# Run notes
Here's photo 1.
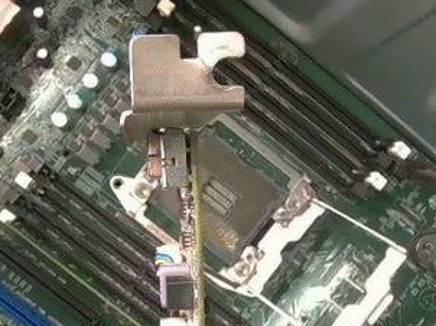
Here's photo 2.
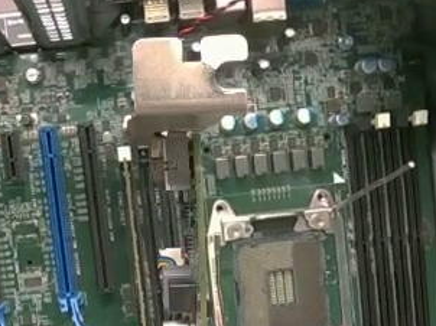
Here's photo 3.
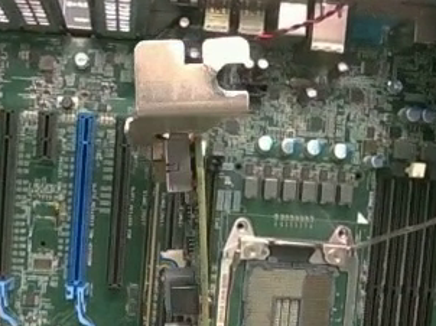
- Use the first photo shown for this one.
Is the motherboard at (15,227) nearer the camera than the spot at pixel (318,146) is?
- Yes.
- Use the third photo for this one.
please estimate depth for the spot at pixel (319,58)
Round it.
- About 12 in.
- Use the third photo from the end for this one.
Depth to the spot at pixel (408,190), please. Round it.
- About 13 in.
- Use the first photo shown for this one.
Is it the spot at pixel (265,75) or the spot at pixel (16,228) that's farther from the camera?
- The spot at pixel (265,75).
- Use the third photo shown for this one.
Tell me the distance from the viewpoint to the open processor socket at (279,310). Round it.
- About 12 in.
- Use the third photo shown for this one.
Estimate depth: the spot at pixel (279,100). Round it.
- About 13 in.
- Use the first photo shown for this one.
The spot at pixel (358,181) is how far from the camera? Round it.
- About 13 in.
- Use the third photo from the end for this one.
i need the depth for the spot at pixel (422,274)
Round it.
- About 13 in.
